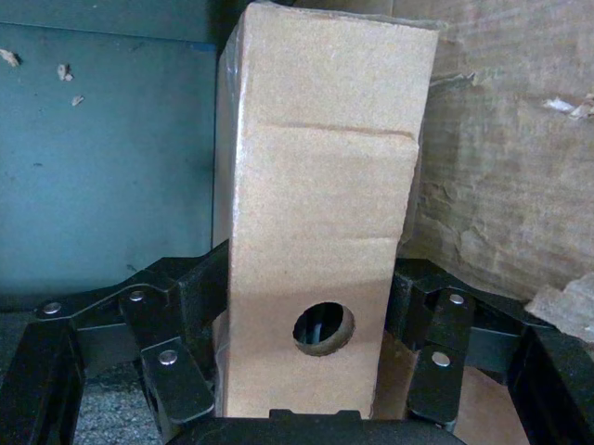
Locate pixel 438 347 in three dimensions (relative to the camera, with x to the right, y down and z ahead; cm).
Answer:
(3.3, 2.9, 9.5)

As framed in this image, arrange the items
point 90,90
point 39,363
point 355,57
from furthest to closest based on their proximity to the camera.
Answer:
point 90,90, point 355,57, point 39,363

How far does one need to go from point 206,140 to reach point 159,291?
0.167m

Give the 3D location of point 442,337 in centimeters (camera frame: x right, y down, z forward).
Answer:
(3.4, 2.8, 9.8)

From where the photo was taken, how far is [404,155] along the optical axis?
12.3 cm

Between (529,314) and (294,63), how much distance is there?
3.62 inches

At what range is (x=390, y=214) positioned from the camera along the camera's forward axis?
0.416 feet

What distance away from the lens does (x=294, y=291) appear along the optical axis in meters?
0.126

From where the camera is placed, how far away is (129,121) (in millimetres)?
240

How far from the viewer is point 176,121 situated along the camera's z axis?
0.249 meters

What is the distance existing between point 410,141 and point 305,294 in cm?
5.6

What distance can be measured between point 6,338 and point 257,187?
200 mm

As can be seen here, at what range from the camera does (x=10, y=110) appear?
0.221m

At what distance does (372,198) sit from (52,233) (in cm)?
21.6

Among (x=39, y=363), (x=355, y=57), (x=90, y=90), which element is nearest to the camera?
(x=39, y=363)

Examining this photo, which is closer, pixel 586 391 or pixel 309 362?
pixel 586 391

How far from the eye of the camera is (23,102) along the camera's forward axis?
221mm

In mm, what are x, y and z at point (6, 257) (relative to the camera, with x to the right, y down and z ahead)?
(-183, 22, 241)

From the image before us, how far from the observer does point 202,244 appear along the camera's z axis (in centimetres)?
27.7

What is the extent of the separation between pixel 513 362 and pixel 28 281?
271mm

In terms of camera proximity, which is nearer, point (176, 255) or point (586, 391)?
point (586, 391)

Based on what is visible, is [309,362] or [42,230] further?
[42,230]

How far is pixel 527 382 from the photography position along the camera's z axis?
0.102 m
